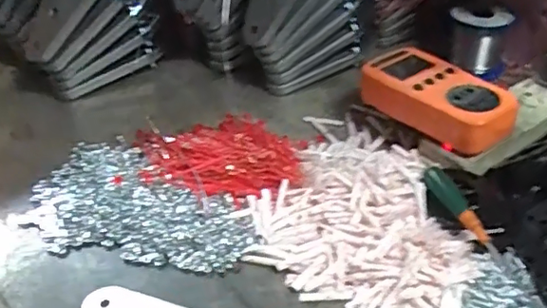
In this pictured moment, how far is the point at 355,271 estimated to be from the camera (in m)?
0.393

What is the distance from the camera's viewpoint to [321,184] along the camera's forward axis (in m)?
0.440

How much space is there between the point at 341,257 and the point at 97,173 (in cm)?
22.6

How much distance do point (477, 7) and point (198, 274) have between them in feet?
1.303

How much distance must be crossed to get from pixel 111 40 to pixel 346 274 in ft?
0.990

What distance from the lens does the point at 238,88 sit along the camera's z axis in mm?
586

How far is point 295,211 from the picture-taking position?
436mm

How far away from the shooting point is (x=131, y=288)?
39.9 cm

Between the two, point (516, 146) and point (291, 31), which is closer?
point (516, 146)

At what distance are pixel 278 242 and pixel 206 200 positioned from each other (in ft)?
0.241

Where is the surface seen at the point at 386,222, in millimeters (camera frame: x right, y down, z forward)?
(80, 49, 407)

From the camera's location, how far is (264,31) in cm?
51.4

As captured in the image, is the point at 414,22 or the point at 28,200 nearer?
the point at 28,200

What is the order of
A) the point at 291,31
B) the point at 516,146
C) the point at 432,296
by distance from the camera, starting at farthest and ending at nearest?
the point at 291,31, the point at 516,146, the point at 432,296

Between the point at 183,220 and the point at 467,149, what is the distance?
0.740ft

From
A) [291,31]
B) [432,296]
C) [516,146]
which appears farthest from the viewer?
[291,31]

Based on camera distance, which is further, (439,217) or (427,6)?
(427,6)

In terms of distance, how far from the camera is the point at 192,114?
612mm

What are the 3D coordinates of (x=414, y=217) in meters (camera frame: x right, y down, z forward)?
(0.100, 0.045, 0.407)

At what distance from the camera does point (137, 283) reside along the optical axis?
0.402m

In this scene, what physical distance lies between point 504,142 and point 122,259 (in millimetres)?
310

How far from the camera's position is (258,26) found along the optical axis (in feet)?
1.708

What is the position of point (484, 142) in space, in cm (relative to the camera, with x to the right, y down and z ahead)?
(16.1, -0.9, 43.7)
